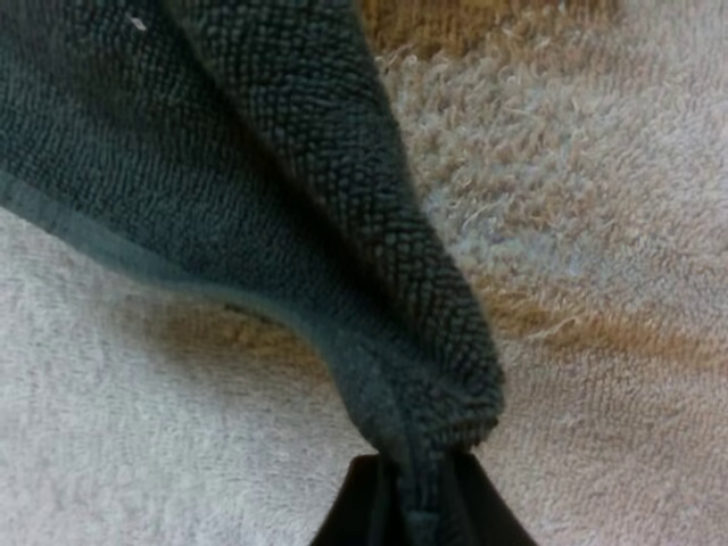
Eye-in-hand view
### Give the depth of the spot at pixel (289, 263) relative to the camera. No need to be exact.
The z-distance from the camera to the spot at pixel (289, 263) is 17 centimetres.

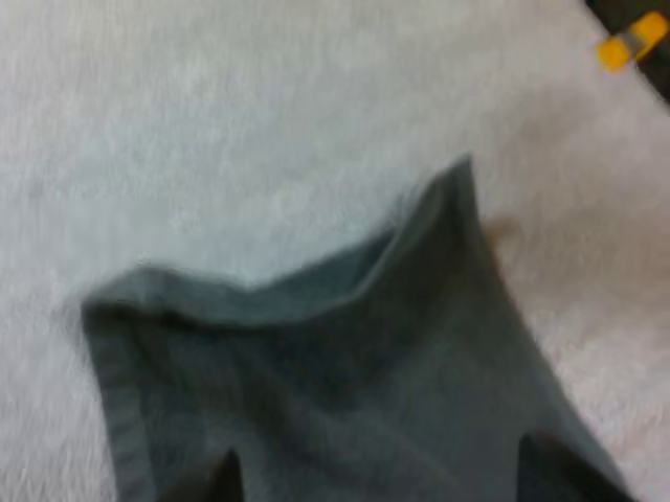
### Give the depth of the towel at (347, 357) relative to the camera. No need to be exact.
The z-distance from the camera to the towel at (347, 357) is 35 centimetres.

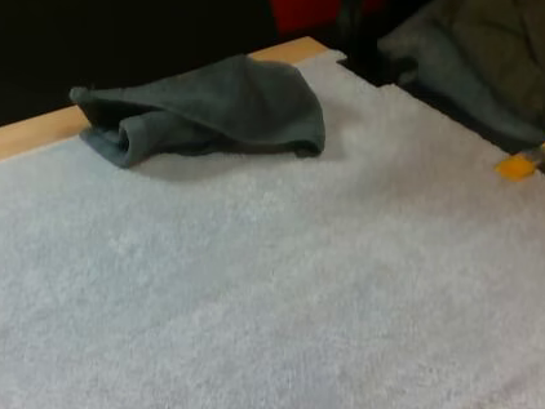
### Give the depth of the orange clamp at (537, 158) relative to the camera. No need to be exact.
The z-distance from the camera to the orange clamp at (537, 158) is 69 centimetres.

